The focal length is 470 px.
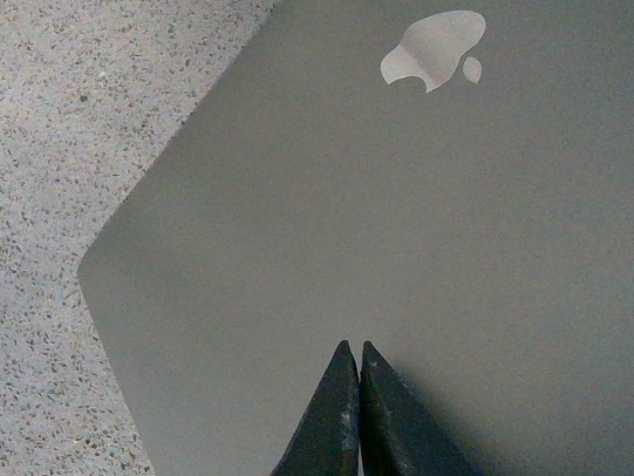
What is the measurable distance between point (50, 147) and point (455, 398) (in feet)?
0.76

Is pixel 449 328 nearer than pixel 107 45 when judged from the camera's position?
Yes

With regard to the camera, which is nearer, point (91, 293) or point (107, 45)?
point (91, 293)

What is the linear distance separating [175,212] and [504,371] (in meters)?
0.17

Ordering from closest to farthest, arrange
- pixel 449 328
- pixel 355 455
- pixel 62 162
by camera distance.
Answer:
1. pixel 355 455
2. pixel 449 328
3. pixel 62 162

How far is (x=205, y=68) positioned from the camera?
0.23m

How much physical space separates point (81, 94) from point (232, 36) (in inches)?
3.29

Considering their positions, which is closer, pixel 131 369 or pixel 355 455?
pixel 355 455

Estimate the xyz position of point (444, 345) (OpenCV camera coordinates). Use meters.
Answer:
(0.027, 0.023, 0.099)

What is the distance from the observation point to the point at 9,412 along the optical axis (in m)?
0.22

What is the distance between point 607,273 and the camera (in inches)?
3.43

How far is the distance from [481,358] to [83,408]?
7.74 inches

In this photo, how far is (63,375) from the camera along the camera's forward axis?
218 mm

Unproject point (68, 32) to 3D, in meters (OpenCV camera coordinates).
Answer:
(-0.131, -0.108, 0.247)

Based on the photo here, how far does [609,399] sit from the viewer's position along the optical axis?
0.08m

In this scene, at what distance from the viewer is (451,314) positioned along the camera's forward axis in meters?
0.10

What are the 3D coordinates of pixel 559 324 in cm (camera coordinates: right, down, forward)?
(4.5, 1.6, 8.7)

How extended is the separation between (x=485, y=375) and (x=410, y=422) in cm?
2.6

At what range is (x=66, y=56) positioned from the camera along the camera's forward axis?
0.24 metres

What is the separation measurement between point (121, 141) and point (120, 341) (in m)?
0.10

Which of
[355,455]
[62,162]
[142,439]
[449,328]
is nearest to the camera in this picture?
[355,455]

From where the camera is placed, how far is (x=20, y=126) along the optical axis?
0.24 meters

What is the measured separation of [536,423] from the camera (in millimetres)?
85
